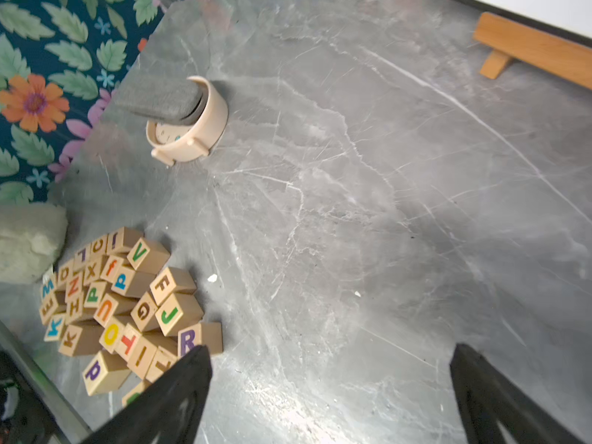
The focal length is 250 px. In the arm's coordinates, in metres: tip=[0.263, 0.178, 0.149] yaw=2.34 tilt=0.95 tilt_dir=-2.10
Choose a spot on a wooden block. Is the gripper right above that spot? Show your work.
Wooden block: pixel (105, 373)
Going straight down, the gripper lands at: (381, 349)
Error right in the image ~ -0.290 m
Error up in the image ~ -0.027 m
Image right, in the arm's axes = (cos(yaw), sin(yaw)) = (cos(2.34), sin(2.34)) = (-0.696, 0.718)
Image up, in the arm's axes = (-sin(yaw), cos(yaw)) = (-0.718, -0.696)
Move = error right * image right + error up * image up = -0.290 * (-0.696, 0.718) + (-0.027) * (-0.718, -0.696) = (0.221, -0.189) m
New position = tip + move = (0.263, 0.178) + (0.221, -0.189) = (0.484, -0.011) m
Distance to move = sqrt(0.221**2 + (-0.189)**2) = 0.291 m
Lined up (within 0.02 m)? 0.291 >= 0.02, so no
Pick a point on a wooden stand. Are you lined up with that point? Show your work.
Wooden stand: pixel (538, 51)
Going straight down, the gripper lands at: (381, 349)
Error right in the image ~ 0.153 m
Error up in the image ~ 0.208 m
Image right, in the arm's axes = (cos(yaw), sin(yaw)) = (cos(2.34), sin(2.34)) = (-0.696, 0.718)
Image up, in the arm's axes = (-sin(yaw), cos(yaw)) = (-0.718, -0.696)
Move = error right * image right + error up * image up = 0.153 * (-0.696, 0.718) + 0.208 * (-0.718, -0.696) = (-0.256, -0.035) m
New position = tip + move = (0.263, 0.178) + (-0.256, -0.035) = (0.007, 0.143) m
Distance to move = sqrt((-0.256)**2 + (-0.035)**2) = 0.258 m
Lined up (within 0.02 m)? 0.258 >= 0.02, so no
